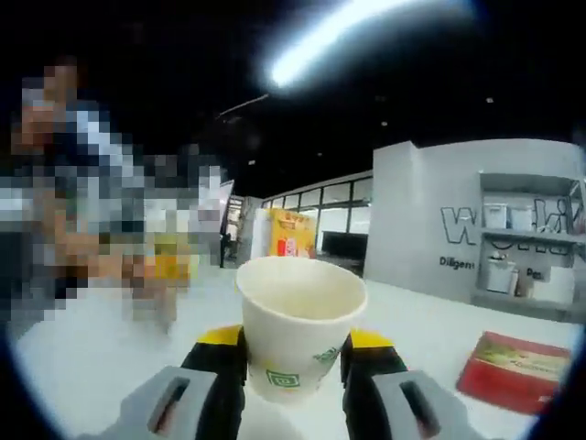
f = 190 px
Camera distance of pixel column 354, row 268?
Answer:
301.9 cm
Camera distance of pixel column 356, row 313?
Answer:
7.1 cm
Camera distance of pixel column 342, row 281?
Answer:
10.4 cm
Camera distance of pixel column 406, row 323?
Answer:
40.1 cm
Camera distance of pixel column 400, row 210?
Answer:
242.6 cm
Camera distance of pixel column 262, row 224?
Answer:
53.9 cm
